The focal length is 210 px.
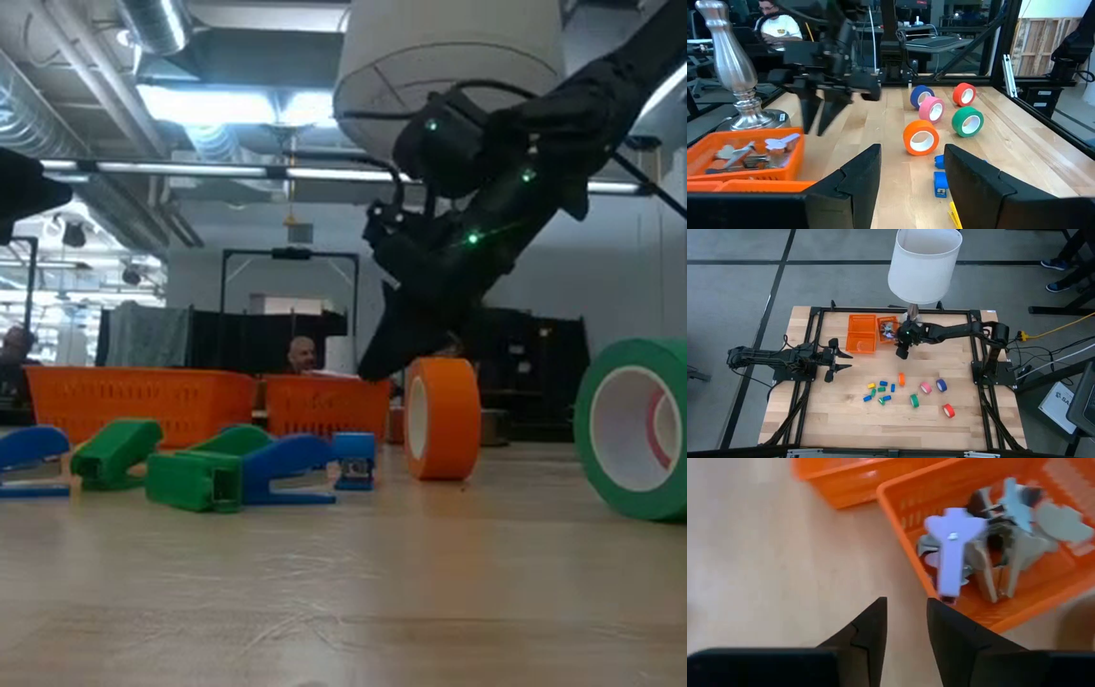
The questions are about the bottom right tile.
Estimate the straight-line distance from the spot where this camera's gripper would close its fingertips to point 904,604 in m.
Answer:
0.060

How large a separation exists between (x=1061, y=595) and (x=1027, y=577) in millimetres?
57

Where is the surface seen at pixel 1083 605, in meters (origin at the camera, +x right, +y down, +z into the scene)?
(0.153, 0.026, 0.162)

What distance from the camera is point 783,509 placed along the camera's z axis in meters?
0.201

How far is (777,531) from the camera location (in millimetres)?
193

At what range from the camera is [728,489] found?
211 mm

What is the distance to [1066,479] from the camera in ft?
0.499

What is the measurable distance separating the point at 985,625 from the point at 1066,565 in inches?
4.36

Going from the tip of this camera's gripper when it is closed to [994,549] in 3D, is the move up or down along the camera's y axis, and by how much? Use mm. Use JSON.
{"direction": "up", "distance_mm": 36}

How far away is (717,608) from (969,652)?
0.649 feet

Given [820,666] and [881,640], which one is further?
[881,640]

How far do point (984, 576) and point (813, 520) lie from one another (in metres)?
0.157

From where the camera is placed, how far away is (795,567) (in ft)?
0.591

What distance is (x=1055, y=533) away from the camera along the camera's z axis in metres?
0.140

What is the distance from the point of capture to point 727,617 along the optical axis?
6.56 inches

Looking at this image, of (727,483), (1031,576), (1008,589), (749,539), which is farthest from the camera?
(727,483)

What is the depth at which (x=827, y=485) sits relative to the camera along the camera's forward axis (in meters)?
0.156

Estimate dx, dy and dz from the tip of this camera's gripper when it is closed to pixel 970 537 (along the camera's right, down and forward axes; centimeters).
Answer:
(3.6, -3.9, 1.1)

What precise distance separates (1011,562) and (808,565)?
15.9 cm

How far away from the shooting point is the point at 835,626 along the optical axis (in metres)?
0.162

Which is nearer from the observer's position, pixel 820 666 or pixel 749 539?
pixel 820 666

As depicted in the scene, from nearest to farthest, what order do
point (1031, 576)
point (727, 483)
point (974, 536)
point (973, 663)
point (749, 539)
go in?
point (973, 663) → point (974, 536) → point (1031, 576) → point (749, 539) → point (727, 483)

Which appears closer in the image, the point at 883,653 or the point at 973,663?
the point at 973,663

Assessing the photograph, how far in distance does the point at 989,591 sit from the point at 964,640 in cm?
9.3

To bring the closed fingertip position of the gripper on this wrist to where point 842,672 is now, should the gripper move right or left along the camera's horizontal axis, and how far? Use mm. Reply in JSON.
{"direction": "left", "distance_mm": 19}

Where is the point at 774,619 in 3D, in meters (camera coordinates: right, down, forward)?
(-0.093, 0.038, 0.165)

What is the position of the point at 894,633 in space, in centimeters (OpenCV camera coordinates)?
(0.4, 4.7, 16.1)
